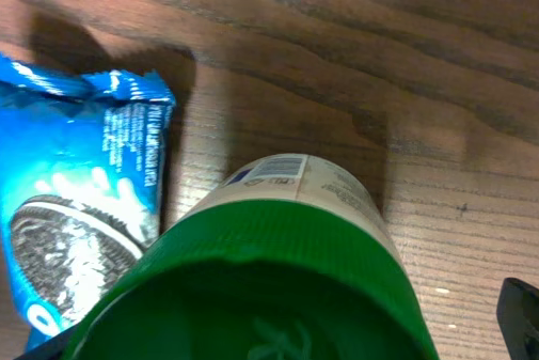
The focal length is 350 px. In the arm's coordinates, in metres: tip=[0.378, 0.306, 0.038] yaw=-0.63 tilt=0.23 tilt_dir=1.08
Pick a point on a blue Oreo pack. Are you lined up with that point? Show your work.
Blue Oreo pack: at (73, 128)
Spot straight below the gripper: (318, 254)
Gap right in the image ≈ -0.075 m
Gap up in the image ≈ 0.050 m
Image right, in the arm's axes = (cos(yaw), sin(yaw)) = (cos(-0.63), sin(-0.63)) = (0.808, -0.589)
Image up, in the arm's axes = (-sin(yaw), cos(yaw)) = (0.589, 0.808)
Move = gap right * image right + gap up * image up = -0.075 * (0.808, -0.589) + 0.050 * (0.589, 0.808) = (-0.031, 0.085) m
Target = tip + move = (0.378, 0.306) + (-0.031, 0.085) = (0.347, 0.391) m
Length of the move = sqrt((-0.031)^2 + 0.085^2) = 0.090 m
Lined up (within 0.02 m)? 0.090 >= 0.02, so no
